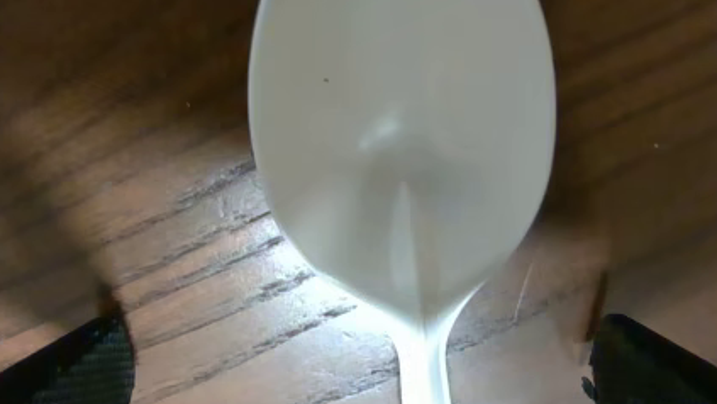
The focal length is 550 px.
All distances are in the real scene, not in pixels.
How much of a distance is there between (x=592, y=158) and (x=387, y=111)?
33mm

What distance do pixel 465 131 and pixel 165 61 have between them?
4.1cm

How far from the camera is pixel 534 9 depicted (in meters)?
0.067

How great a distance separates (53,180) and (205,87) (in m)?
0.028

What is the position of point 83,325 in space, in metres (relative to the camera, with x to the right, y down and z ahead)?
(-0.044, 0.019, 0.089)

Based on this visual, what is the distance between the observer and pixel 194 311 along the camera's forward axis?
0.310ft

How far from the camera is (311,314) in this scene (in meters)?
0.095

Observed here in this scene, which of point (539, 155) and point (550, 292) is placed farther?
point (550, 292)

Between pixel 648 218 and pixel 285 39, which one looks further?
pixel 648 218

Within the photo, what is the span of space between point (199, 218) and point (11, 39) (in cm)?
3.5

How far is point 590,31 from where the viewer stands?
0.237ft

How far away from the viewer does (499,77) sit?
0.070 meters

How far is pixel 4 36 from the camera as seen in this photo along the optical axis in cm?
6.9

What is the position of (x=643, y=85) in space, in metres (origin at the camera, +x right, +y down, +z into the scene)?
(0.040, -0.016, 0.077)

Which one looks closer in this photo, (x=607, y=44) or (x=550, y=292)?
(x=607, y=44)

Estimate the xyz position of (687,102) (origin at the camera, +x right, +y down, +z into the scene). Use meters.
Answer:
(0.047, -0.014, 0.078)

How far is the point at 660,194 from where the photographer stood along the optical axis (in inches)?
3.38

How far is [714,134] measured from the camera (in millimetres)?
81

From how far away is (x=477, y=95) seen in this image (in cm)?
7.1

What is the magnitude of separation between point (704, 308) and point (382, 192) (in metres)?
0.065
